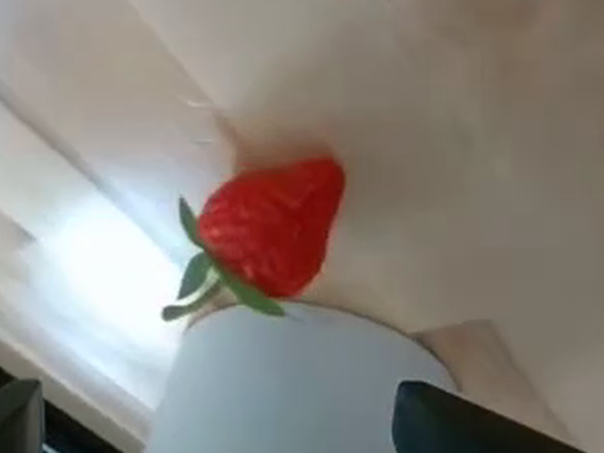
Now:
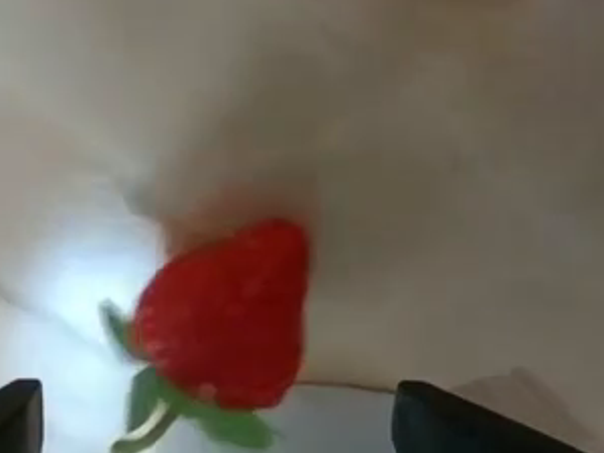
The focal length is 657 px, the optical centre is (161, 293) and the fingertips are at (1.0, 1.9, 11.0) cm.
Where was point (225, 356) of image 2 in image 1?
[266, 251]
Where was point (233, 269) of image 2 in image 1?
[284, 188]
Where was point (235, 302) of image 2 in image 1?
[282, 212]
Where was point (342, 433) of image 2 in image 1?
[337, 349]
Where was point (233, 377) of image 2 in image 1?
[269, 267]
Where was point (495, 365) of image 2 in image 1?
[466, 310]
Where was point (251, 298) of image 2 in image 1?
[294, 211]
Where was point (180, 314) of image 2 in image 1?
[238, 214]
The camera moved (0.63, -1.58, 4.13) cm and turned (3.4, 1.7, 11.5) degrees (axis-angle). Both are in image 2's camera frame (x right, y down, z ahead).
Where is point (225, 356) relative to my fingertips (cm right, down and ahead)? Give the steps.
Same point in image 1: (266, 251)
Lens distortion: small
Without the rotation = (266, 251) rotated by (-3.4, -1.7, -11.5) degrees = (239, 272)
Shift in y = 272 − 356 = -84 px
Pixels from centre = 272 − 293 = -21 px
Depth = (focal length × move down − pixels from centre × move ahead) ÷ shift = (657 × (-1.58) − (-21) × 4.13) ÷ (-84) = (-1038.06 − (-86.73)) ÷ (-84) = -951.33 ÷ (-84) = 11.3 cm
Right of the camera = (x − centre x) × depth ÷ focal length = (225 − 161) × 11.3 ÷ 657 = 1.1 cm
Down from the camera = (y − centre y) × depth ÷ focal length = (356 − 293) × 11.3 ÷ 657 = 1.1 cm
From the fingertips = (right, down, depth) − fingertips = (1.1, 1.1, 11.3) − (1.0, 1.9, 11.0) = (0.1, -0.8, 0.3) cm
Would closing now pinch that exact spot? maybe
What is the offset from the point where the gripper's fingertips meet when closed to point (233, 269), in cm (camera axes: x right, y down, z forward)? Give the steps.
Same point in image 1: (284, 188)
Lens distortion: small
Without the rotation = (284, 188) rotated by (-3.4, -1.7, -11.5) degrees = (244, 208)
Shift in y = 208 − 269 = -61 px
Pixels from centre = 208 − 293 = -85 px
Depth = (focal length × move down − pixels from centre × move ahead) ÷ shift = (657 × (-1.58) − (-85) × 4.13) ÷ (-61) = (-1038.06 − (-351.05)) ÷ (-61) = -687.01 ÷ (-61) = 11.3 cm
Right of the camera = (x − centre x) × depth ÷ focal length = (233 − 161) × 11.3 ÷ 657 = 1.2 cm
Down from the camera = (y − centre y) × depth ÷ focal length = (269 − 293) × 11.3 ÷ 657 = -0.4 cm
From the fingertips = (right, down, depth) − fingertips = (1.2, -0.4, 11.3) − (1.0, 1.9, 11.0) = (0.2, -2.3, 0.3) cm
Would closing now pinch that exact spot? no
